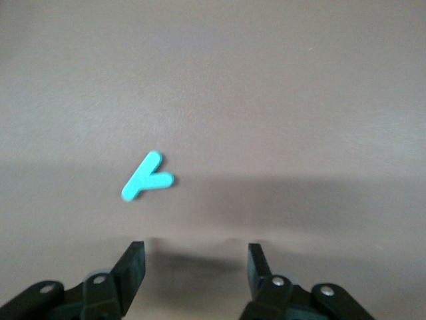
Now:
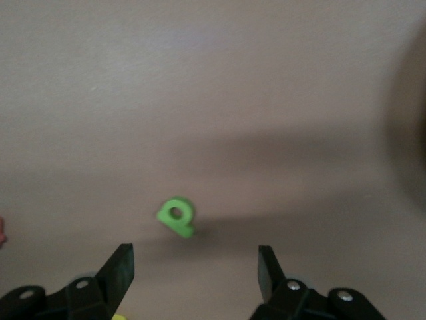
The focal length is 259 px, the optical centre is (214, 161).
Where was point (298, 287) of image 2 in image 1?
on the gripper
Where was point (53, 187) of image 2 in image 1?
out of view
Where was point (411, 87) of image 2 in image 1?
out of view
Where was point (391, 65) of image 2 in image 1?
out of view
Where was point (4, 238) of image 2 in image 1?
out of view
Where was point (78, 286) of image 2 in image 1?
on the gripper
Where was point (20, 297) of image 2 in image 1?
on the gripper
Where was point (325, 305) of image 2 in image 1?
on the gripper
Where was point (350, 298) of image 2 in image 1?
on the gripper
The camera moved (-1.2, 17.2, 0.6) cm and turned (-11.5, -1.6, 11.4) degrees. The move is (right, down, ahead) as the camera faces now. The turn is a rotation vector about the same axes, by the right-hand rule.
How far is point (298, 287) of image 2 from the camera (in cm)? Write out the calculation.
Same point in image 1: it moves with the camera, so can't triangulate
Estimated depth ~ 10.7 cm
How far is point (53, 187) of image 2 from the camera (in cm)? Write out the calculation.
Same point in image 1: out of view, so can't triangulate
Estimated depth ~ 21.1 cm
